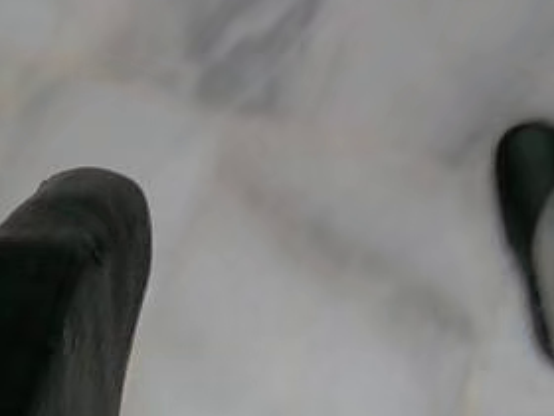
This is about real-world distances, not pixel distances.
(1) distance from pixel (410, 16) to pixel (319, 4)?
Solution: 7.3 cm.
(2) distance from pixel (531, 70) to pixel (236, 30)?
Solution: 23.7 cm.
(3) Is the camera more than 100 cm away from pixel (216, 0)?
Solution: No.
(4) the depth at pixel (188, 304)?
Solution: 70.1 cm.
(5) Estimate the camera's range to pixel (236, 30).
Solution: 64.7 cm.
(6) From this vantage point, how far off is pixel (531, 70)?
Solution: 60.7 cm.
(7) If you measured straight from pixel (216, 0) to pixel (46, 10) with a ruler, what would you get?
Solution: 15.1 cm.
